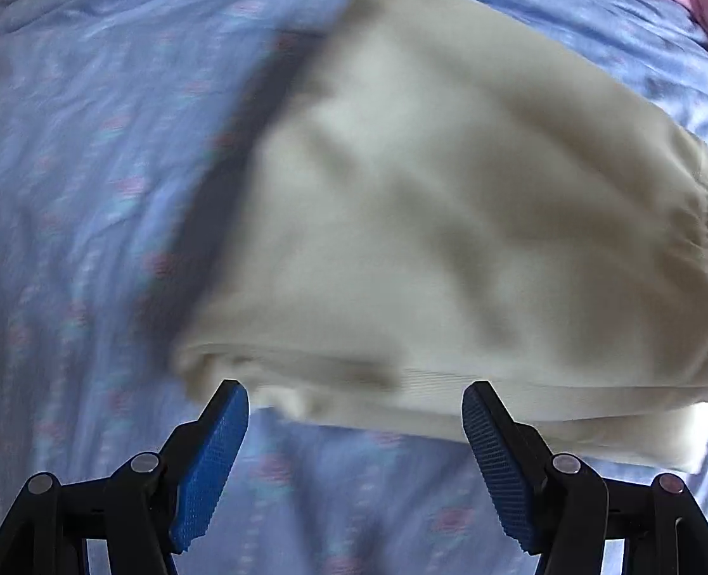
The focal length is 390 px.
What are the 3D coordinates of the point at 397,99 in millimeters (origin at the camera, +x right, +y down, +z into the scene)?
(22, -95, 179)

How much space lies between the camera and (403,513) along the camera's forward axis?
0.18 metres

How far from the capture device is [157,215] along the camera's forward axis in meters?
0.22

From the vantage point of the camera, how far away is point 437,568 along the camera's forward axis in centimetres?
17.4

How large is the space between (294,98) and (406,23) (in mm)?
75

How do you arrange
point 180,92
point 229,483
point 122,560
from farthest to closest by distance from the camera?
point 180,92 > point 229,483 > point 122,560

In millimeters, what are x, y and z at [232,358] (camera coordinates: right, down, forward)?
(-50, 29, 154)

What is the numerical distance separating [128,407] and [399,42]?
10.01 inches

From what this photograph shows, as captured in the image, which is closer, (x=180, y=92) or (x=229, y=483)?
(x=229, y=483)

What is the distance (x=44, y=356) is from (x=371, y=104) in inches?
10.12

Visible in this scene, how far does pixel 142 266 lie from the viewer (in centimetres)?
20.8

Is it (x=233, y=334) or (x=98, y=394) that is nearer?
(x=233, y=334)

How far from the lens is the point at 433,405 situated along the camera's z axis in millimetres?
156

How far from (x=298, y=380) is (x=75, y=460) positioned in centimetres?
17.5

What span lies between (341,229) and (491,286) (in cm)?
6.8

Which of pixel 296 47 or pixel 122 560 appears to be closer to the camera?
pixel 122 560

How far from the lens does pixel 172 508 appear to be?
6.3 centimetres

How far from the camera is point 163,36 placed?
0.25 meters

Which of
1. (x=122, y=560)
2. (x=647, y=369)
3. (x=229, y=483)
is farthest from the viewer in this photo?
(x=229, y=483)

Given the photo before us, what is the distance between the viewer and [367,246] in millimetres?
164

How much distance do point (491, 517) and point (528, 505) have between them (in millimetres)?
152

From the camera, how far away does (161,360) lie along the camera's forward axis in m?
0.20

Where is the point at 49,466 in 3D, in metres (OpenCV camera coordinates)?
(-0.206, 0.121, 0.183)
